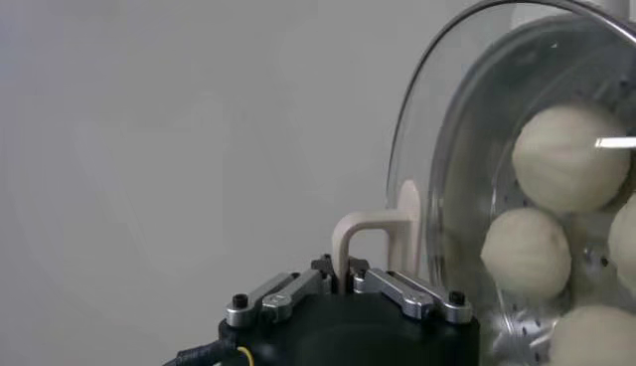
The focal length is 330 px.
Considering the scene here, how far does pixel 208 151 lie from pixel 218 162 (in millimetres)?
23

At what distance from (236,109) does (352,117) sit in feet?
0.60

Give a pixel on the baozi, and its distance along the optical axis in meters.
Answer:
(567, 155), 0.221 meters

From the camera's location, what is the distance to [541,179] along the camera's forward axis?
23.9 cm

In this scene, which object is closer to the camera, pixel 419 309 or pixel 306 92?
pixel 419 309

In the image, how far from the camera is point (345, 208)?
52.7 centimetres

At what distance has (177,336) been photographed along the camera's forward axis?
1.760 ft

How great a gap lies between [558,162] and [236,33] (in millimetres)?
458

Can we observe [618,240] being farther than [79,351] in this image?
No

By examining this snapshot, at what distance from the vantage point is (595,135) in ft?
0.71

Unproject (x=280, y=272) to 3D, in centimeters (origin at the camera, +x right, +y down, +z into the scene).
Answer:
(-6.1, 13.5, 53.3)

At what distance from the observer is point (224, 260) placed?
530mm

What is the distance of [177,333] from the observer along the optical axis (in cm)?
53.6

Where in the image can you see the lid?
[427,169]

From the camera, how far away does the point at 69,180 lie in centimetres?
52.5

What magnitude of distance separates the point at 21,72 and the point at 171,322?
0.46 m

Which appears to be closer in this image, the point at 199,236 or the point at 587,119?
the point at 587,119

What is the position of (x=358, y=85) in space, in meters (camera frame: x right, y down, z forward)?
(0.062, -0.159, 0.505)

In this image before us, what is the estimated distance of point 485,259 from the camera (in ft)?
0.98
